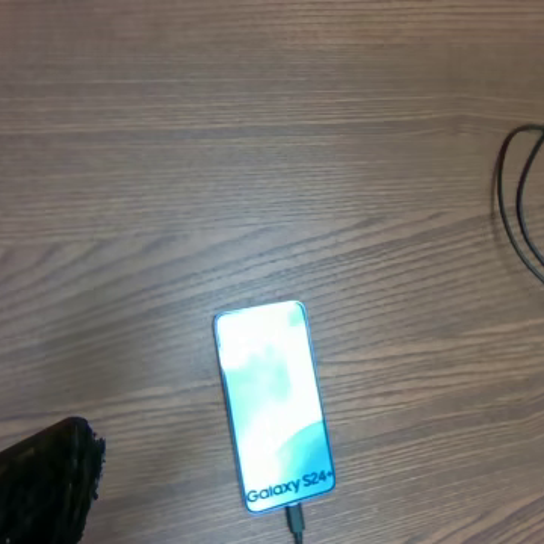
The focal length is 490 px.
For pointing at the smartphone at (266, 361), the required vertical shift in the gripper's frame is down.
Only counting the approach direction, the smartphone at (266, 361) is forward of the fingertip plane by 0.26 metres.
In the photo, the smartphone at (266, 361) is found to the left of the gripper.
